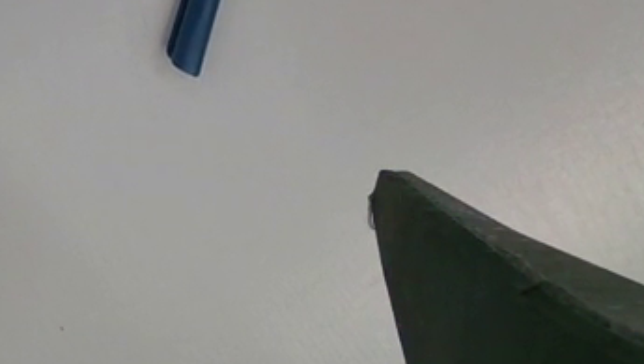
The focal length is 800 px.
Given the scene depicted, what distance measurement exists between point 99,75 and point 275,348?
0.419 feet

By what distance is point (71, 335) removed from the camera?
12.74 inches

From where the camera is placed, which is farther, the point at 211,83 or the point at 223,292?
the point at 223,292

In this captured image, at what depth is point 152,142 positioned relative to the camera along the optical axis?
0.993 ft

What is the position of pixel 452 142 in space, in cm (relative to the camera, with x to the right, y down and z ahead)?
(4.5, -1.5, 30.8)

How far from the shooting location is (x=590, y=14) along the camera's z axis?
0.298 metres

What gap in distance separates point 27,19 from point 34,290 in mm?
111

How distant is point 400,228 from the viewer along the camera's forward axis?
0.464 ft

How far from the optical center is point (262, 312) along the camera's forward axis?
324 mm

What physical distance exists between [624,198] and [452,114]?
67 mm

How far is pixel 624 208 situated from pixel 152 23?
0.182 m

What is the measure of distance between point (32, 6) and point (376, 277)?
0.546 ft

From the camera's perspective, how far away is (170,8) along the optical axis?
0.947 ft

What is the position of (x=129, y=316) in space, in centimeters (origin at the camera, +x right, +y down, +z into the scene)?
(-7.8, 5.4, 32.2)

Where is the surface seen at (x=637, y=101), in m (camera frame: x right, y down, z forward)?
(0.107, -0.029, 0.307)

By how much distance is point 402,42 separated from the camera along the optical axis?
0.297 metres

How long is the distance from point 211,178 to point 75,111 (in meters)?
0.059

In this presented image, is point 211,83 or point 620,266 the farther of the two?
point 620,266

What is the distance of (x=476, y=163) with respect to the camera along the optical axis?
0.311 meters

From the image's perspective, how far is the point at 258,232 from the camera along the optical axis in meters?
0.315
